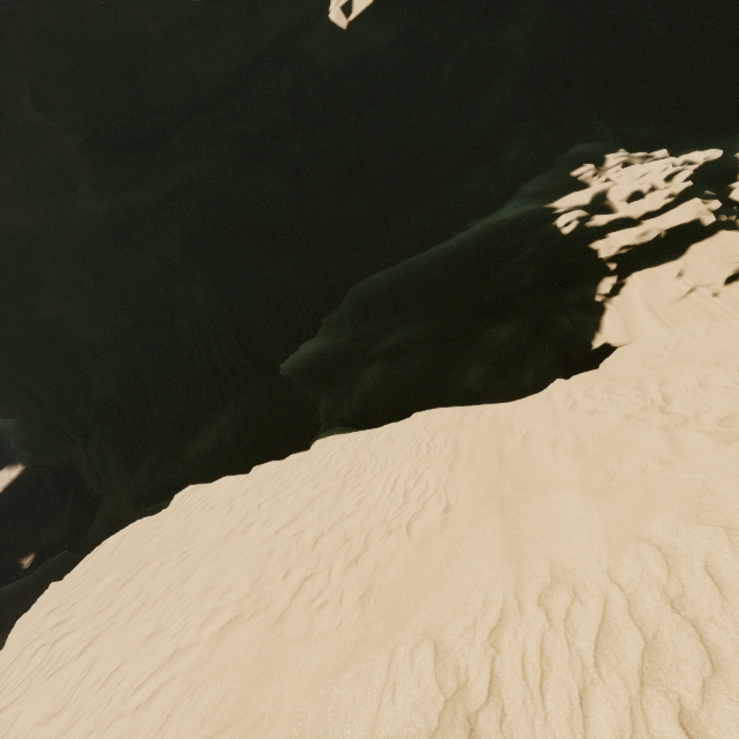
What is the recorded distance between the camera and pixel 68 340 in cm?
2448

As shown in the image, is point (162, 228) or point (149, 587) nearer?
point (149, 587)

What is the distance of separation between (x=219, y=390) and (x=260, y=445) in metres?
4.64

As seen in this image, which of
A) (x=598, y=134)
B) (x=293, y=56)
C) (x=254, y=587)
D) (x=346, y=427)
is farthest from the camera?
(x=293, y=56)

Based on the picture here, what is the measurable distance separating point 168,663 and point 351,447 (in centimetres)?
651

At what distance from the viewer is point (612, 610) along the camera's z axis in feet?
6.68

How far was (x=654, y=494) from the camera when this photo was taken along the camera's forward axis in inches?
102

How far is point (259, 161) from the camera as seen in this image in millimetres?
19609

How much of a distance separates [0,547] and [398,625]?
147ft

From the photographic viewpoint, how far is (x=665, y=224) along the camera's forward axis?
41.5 feet

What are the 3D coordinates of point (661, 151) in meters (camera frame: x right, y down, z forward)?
(12.20, -9.11, 15.46)

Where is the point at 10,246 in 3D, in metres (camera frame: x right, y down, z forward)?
(-22.48, -7.71, 23.17)

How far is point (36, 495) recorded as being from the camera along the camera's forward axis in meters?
31.6

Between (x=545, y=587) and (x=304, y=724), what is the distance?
5.69 feet

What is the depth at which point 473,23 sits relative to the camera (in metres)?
17.2

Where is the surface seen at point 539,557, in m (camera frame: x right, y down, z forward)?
(1.17, 1.29, 2.54)

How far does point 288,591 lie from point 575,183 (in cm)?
1802

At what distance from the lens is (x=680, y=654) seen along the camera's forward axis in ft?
5.58

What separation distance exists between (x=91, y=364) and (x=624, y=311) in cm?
3119

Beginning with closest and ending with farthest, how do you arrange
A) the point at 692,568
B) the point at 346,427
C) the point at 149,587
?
the point at 692,568, the point at 149,587, the point at 346,427

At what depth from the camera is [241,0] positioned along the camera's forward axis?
1969 centimetres

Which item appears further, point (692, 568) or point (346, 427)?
point (346, 427)

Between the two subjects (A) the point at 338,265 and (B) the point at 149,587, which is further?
(A) the point at 338,265
